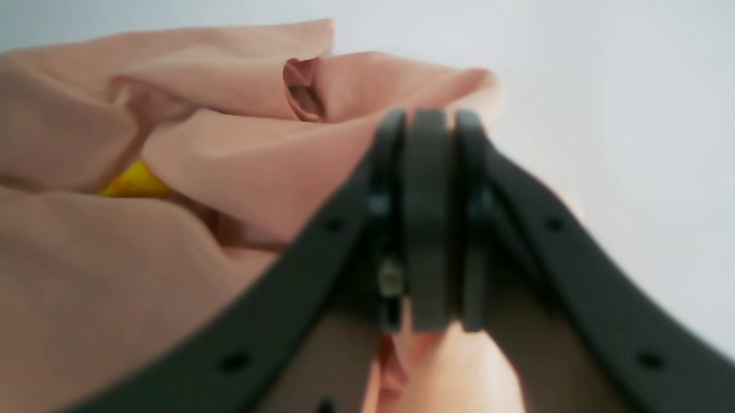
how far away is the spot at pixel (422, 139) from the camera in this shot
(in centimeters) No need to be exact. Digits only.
10
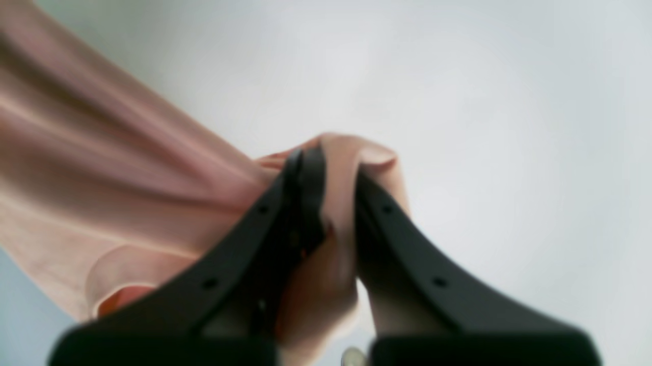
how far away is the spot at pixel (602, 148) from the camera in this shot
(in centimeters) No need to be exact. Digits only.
38
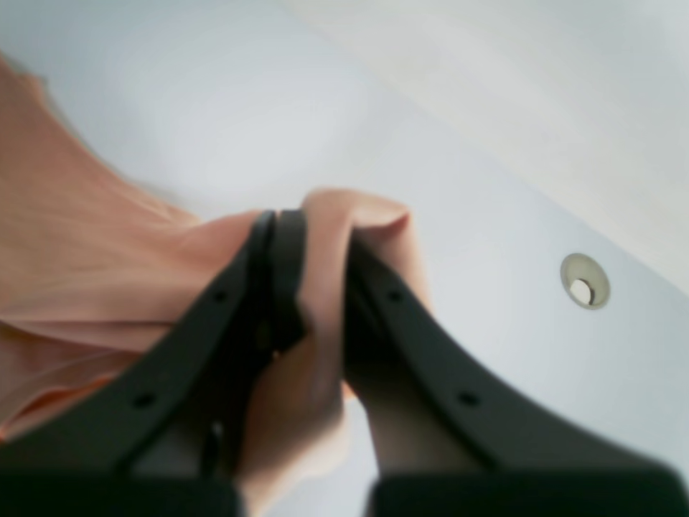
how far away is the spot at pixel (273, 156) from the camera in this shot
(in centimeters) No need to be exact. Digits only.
40
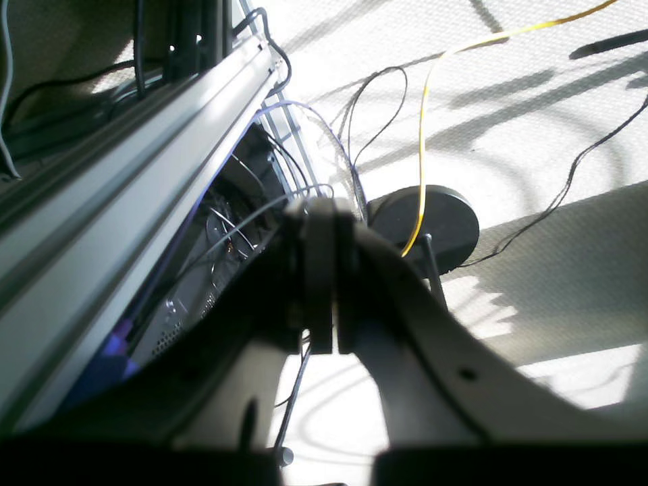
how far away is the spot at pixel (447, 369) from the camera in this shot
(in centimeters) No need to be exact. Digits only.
6
